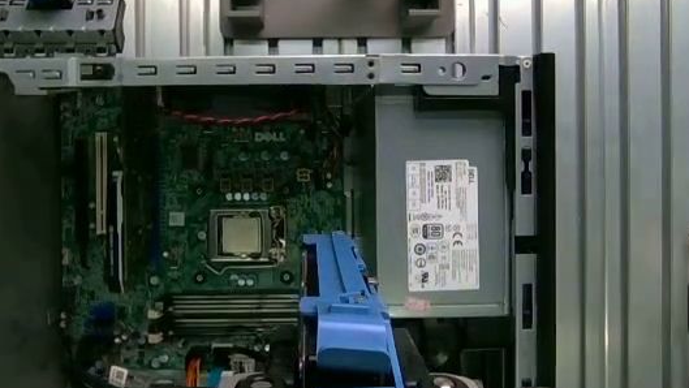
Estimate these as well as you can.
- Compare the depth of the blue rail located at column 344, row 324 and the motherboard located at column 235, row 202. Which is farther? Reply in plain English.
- The motherboard is the farther one.
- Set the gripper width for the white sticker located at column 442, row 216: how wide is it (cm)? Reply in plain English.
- Just about 4.3cm.
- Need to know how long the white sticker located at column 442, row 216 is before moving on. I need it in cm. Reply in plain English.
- 7.7cm or so.
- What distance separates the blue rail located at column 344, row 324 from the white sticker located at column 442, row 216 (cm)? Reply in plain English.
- About 18.9cm, straight-line.
